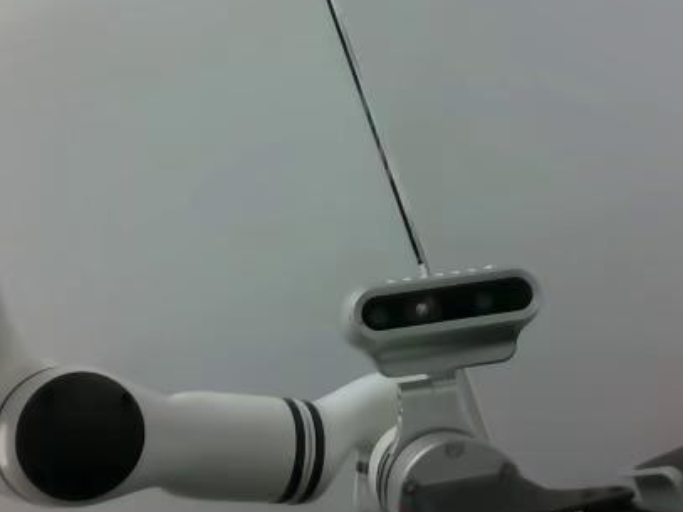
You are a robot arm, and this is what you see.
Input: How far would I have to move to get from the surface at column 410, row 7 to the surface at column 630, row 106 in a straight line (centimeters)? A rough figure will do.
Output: About 18 centimeters.
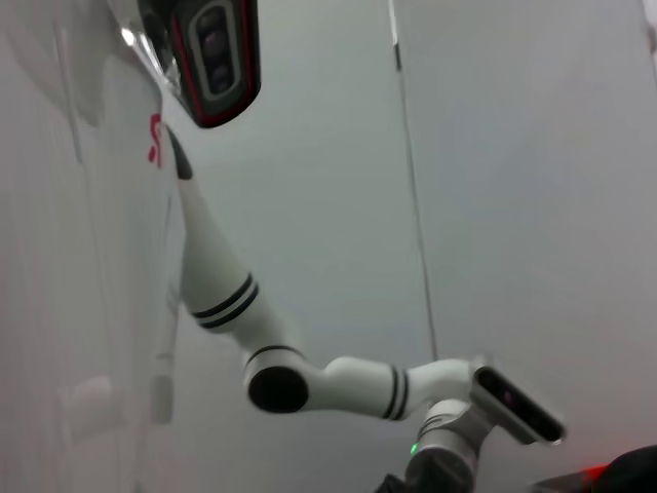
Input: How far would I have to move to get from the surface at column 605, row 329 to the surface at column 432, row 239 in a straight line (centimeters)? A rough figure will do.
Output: About 27 centimeters.
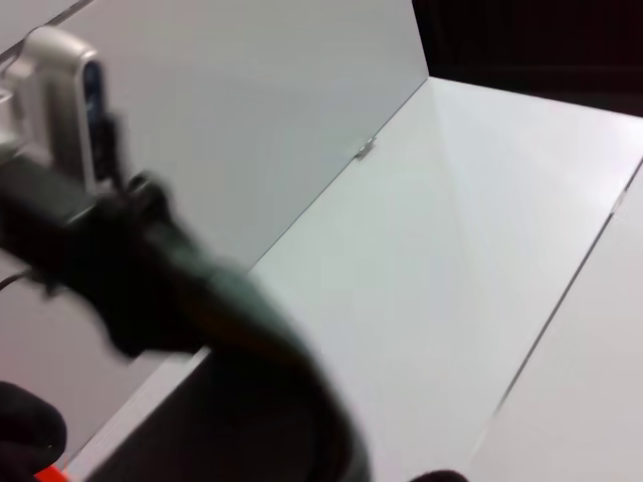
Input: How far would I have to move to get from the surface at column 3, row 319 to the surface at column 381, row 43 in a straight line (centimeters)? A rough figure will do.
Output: About 65 centimeters.
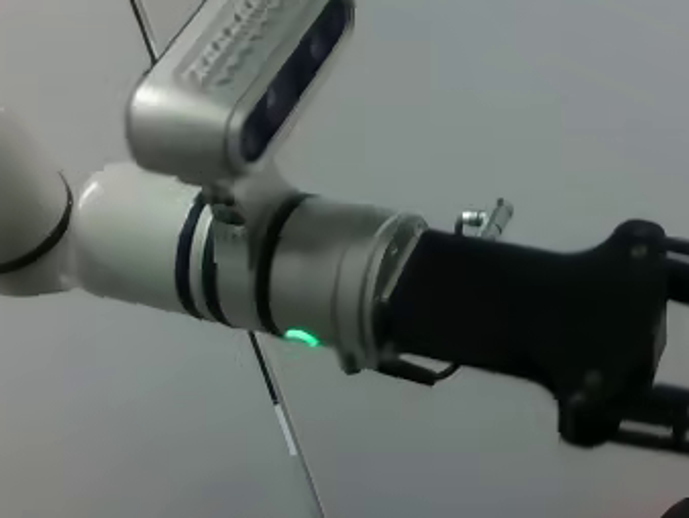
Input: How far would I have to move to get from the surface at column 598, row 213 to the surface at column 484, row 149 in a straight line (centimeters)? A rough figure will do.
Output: About 9 centimeters.
